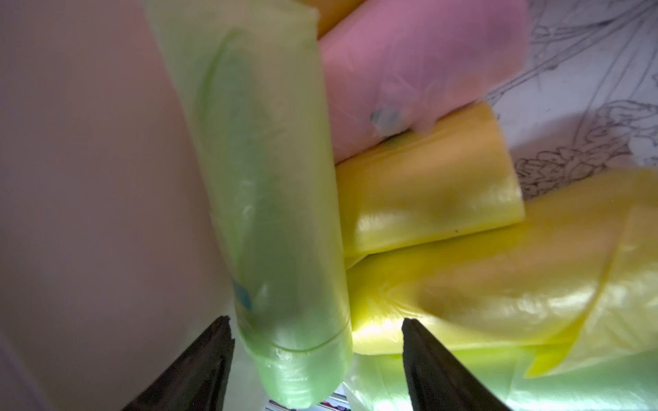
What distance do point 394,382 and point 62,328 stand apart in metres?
0.149

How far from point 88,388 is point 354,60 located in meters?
0.136

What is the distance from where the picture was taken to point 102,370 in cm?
7.7

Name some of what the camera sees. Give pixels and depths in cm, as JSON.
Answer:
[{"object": "yellow roll", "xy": [427, 178], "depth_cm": 8.8}, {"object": "pink roll", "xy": [410, 71], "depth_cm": 7.8}, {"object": "green roll", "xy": [271, 199], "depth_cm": 7.0}]

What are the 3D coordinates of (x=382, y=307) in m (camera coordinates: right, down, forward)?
(0.029, 0.045, 0.104)

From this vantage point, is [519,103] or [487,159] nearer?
[487,159]

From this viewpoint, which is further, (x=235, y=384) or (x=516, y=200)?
(x=235, y=384)

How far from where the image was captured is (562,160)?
0.102m

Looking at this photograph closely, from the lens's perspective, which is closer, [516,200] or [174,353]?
[516,200]

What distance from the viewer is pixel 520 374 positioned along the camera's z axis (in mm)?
96

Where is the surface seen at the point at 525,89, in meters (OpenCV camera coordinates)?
(0.089, -0.045, 0.099)

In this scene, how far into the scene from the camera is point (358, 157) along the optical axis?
3.93 inches

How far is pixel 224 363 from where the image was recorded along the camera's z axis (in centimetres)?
8.4

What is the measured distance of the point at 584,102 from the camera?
0.305ft

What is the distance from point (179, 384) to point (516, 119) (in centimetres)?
15.5

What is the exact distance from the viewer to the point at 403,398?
0.431 feet

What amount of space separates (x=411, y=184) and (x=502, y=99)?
6.1 centimetres

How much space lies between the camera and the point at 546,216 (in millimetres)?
84
